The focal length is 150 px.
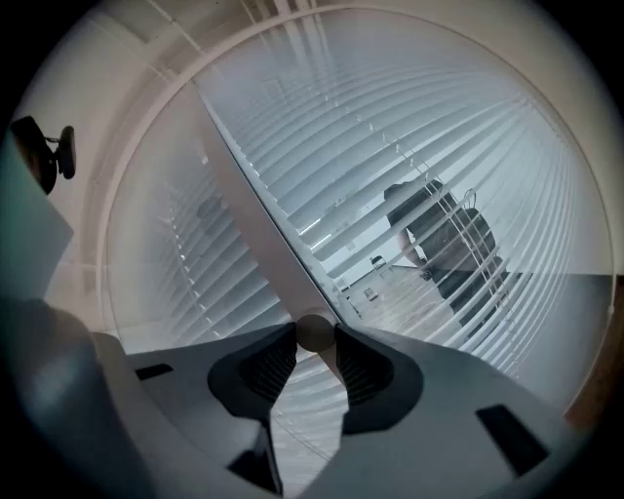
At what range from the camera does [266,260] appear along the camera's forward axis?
0.391 ft

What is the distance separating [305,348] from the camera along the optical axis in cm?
10.0

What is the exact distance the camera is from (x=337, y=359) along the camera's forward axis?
3.90 inches

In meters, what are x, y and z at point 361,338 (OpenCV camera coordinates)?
(0.029, 0.053, 0.078)

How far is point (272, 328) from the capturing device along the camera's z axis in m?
0.091

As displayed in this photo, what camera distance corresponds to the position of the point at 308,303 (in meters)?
0.119

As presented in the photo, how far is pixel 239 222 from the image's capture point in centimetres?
12.8

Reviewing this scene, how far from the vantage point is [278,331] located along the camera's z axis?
0.088 m

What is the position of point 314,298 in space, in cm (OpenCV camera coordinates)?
(0.1, 4.1, 11.9)

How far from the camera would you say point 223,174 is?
140 mm

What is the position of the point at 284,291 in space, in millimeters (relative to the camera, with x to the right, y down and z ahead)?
(-23, 34, 114)

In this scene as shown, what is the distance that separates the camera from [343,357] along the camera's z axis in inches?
3.66
